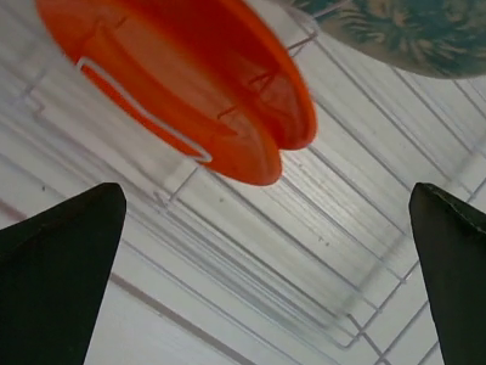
- Estimate depth: the dish rack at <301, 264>. In inches, please. Reply in plain English.
- The camera sees the dish rack at a depth of 14.7 in.
- Measure the gap from the fingertips to the small orange plate at <78, 15>. In inches, please. Reply in plain English.
- Distance from the fingertips to the small orange plate at <78, 15>: 5.5 in.
- Lateral offset direction of the dish rack relative to the TCP: left or right? Reply in plain English.
- In this image, the dish rack sits on the gripper's right.
